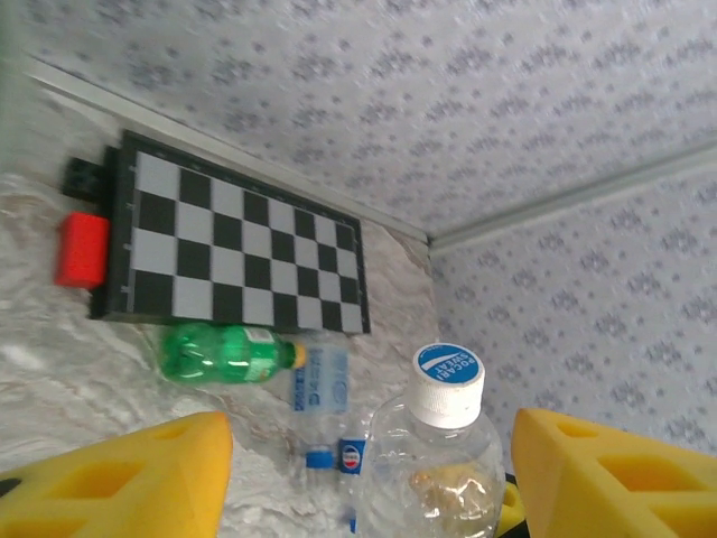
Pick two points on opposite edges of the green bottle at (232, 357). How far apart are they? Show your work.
Actual size ≈ 5.6 cm
Endpoints: (232, 326), (232, 382)
Size in the image = 382 - 326 = 56 px
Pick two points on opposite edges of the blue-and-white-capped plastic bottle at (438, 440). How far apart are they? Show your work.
Actual size ≈ 5.6 cm
Endpoints: (369, 440), (499, 440)
Size in the image = 499 - 369 = 130 px
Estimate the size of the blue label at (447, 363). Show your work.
Actual size ≈ 2.3 cm
Endpoints: (419, 356), (478, 371)
Size in the image = √((478 - 419)² + (371 - 356)²) = 61 px
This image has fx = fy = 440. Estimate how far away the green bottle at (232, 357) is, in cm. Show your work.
Depth = focal length × actual size / size in the image = 440 × 5.6 / 56 = 44.0 cm
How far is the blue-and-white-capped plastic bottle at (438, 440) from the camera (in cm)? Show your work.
Depth = focal length × actual size / size in the image = 440 × 5.6 / 130 = 19.0 cm
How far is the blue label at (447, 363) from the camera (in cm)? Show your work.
Depth = focal length × actual size / size in the image = 440 × 2.3 / 61 = 16.6 cm
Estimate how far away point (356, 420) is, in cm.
62.5
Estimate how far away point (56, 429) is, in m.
0.353
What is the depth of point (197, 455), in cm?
7.7
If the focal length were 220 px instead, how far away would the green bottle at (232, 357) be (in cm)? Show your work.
Depth = focal length × actual size / size in the image = 220 × 5.6 / 56 = 22.0 cm
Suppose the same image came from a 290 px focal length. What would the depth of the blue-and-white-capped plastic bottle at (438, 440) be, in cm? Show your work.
Depth = focal length × actual size / size in the image = 290 × 5.6 / 130 = 12.5 cm
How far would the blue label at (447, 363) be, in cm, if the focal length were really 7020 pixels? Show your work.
Depth = focal length × actual size / size in the image = 7020 × 2.3 / 61 = 264.7 cm
